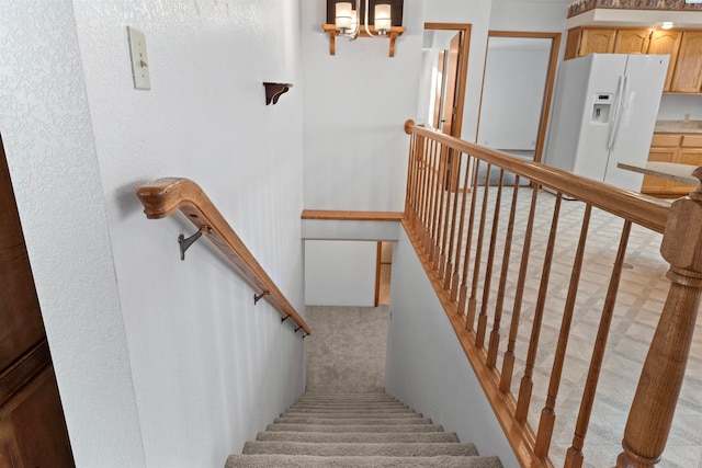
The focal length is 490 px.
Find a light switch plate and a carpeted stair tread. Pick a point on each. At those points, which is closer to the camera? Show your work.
Light switch plate: at (139, 59), depth ~ 98.3 cm
Carpeted stair tread: at (360, 449), depth ~ 185.1 cm
Comparison: 98.3 < 185.1
Closer: light switch plate
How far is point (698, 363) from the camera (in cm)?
205.4
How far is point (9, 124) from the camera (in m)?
0.841
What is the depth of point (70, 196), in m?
0.879
